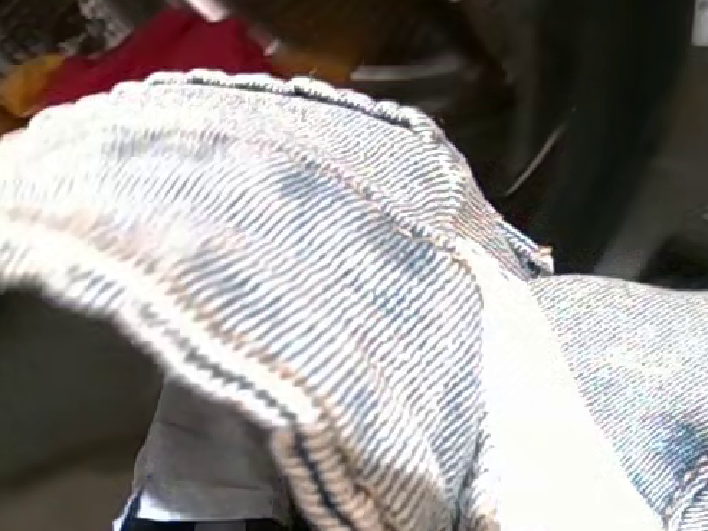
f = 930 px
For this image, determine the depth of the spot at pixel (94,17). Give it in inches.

It's 31.2in away.

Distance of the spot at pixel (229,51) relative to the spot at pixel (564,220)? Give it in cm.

The distance is about 38.0cm.

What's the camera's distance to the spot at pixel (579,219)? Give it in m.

I'd estimate 0.303m.

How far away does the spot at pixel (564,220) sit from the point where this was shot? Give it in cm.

30.6cm from the camera.

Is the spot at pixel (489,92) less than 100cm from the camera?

yes

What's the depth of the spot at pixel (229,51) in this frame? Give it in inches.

24.7in or so.

